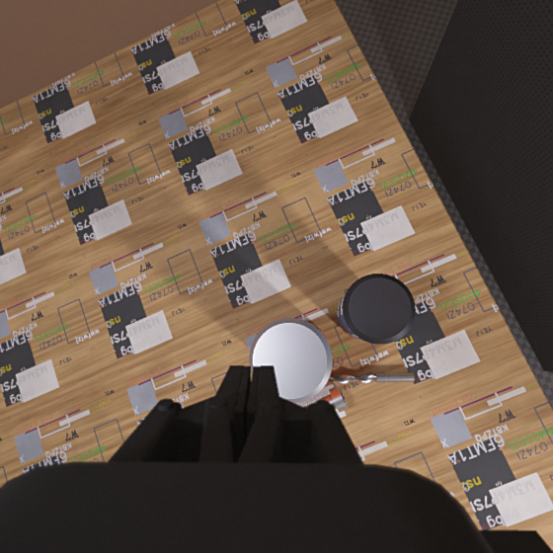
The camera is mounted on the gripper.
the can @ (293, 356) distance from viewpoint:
11 inches
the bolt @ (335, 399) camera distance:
14 inches
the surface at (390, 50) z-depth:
44 inches
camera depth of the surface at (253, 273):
16 inches
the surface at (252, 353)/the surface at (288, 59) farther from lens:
The surface at (288, 59)
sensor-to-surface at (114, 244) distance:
18 inches
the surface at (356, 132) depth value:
17 inches
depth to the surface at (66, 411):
17 inches
